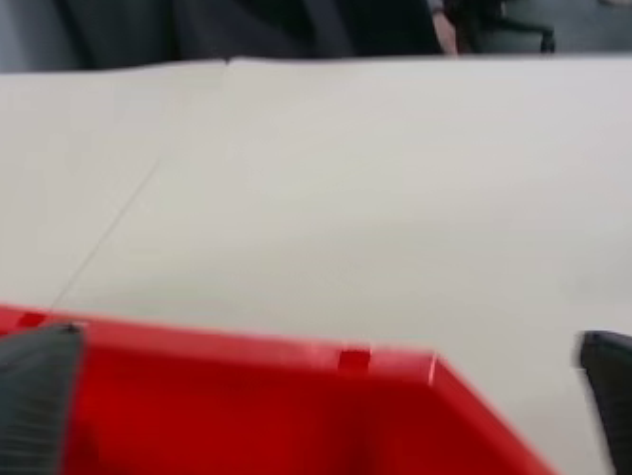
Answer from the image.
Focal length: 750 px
The image puts point (2, 19) at a depth of eighty-four centimetres.
Point (369, 363) lies at roughly seventeen centimetres from the camera.
The range from the camera to point (274, 342) is nineteen centimetres.
From point (31, 388) to point (2, 19) it is eighty-six centimetres.
